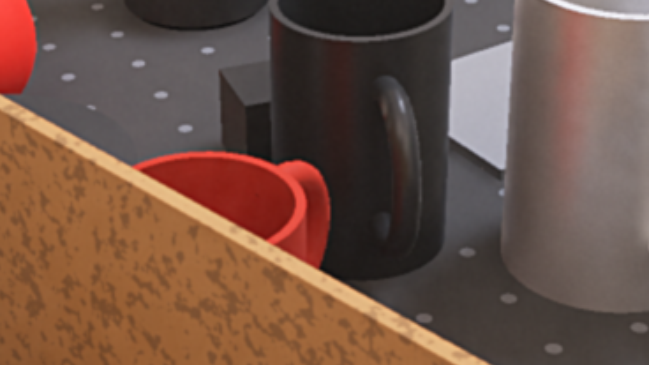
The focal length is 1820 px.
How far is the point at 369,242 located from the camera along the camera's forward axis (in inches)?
26.28

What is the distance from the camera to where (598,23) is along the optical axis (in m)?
0.604

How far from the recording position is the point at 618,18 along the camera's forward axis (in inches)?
23.67

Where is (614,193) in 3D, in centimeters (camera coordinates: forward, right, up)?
(63.4, 9.9, -0.4)

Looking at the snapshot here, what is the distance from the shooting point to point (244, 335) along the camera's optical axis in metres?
0.392

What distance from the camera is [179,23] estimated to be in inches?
33.62

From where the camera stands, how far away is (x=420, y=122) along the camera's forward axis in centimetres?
65.1

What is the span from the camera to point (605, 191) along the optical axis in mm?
634

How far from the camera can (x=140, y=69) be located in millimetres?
826

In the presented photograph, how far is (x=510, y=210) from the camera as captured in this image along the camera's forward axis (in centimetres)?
67.0
